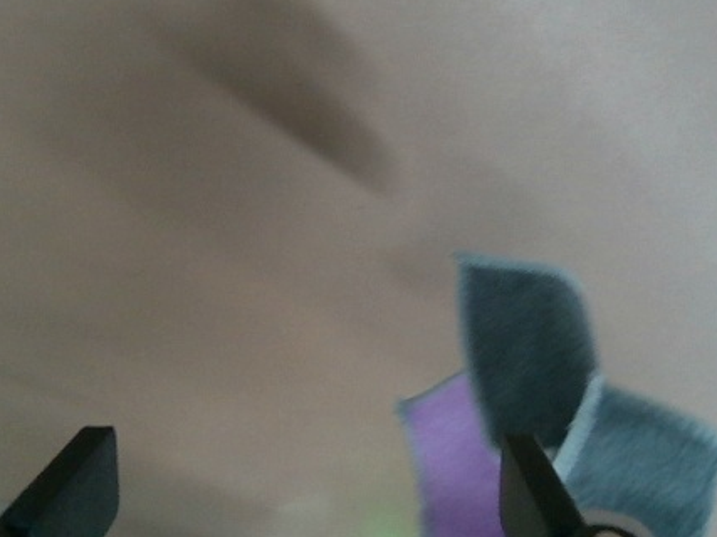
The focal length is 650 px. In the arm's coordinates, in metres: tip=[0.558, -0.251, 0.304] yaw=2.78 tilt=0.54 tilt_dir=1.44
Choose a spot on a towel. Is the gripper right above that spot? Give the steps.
Towel: pixel (531, 341)
Spot straight below the gripper: (265, 47)
Gap right in the image ≈ 0.101 m
Gap up in the image ≈ -0.058 m
Image right, in the arm's axes = (cos(yaw), sin(yaw)) = (cos(2.78), sin(2.78)) = (-0.935, 0.354)
Image up, in the arm's axes = (-sin(yaw), cos(yaw)) = (-0.354, -0.935)
Move = gap right × image right + gap up × image up = 0.101 × (-0.935, 0.354) + (-0.058) × (-0.354, -0.935) = (-0.074, 0.090) m
Target = tip + move = (0.558, -0.251) + (-0.074, 0.090) = (0.484, -0.161) m
Length of the move = √((-0.074)² + 0.090²) = 0.117 m
Lined up (within 0.02 m)? 0.117 ≥ 0.02, so no
